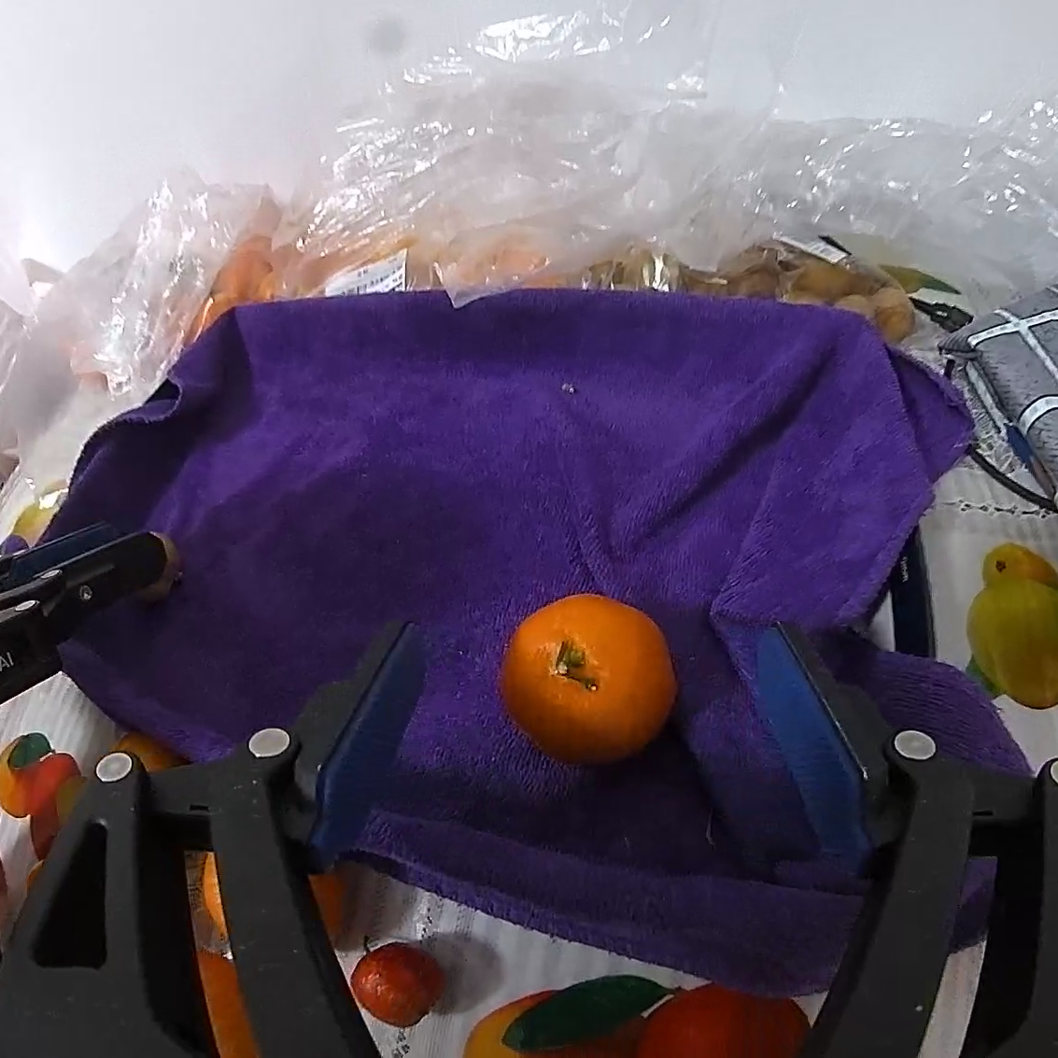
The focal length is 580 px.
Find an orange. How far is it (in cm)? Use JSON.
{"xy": [587, 671], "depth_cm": 12.0}
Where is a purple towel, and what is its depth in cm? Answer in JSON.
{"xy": [344, 465], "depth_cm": 22.0}
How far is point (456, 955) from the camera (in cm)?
10.5
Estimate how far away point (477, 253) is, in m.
0.249
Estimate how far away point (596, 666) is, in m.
0.121
